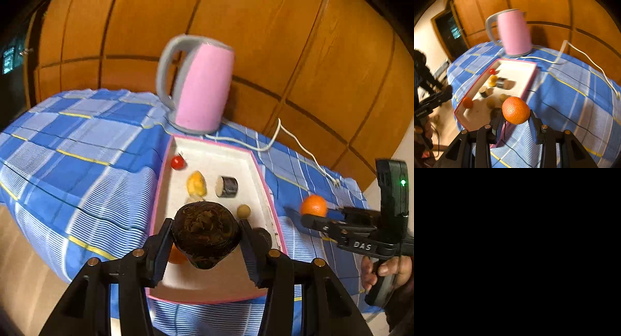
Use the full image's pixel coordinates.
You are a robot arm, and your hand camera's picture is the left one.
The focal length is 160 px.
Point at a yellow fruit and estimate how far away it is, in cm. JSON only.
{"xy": [196, 184], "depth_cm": 24.9}
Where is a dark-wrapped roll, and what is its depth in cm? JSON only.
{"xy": [227, 187], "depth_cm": 25.1}
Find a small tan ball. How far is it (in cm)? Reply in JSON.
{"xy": [244, 211], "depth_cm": 24.3}
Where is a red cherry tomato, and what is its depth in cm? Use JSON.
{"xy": [178, 162], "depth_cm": 27.8}
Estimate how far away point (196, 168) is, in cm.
30.7
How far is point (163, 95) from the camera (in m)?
0.313
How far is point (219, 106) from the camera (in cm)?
36.5
